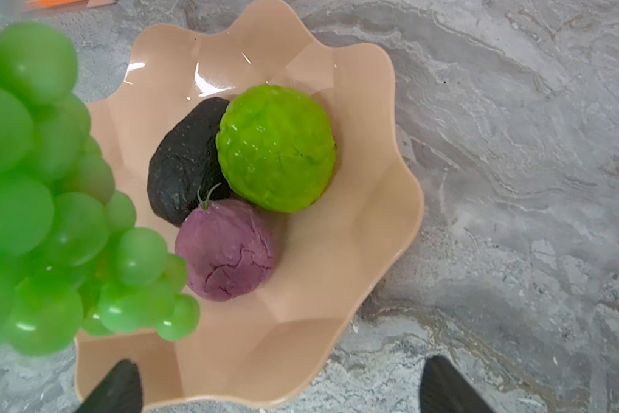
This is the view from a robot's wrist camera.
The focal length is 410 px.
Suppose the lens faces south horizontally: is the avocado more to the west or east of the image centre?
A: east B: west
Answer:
A: east
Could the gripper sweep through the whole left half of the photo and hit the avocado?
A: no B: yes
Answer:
B: yes
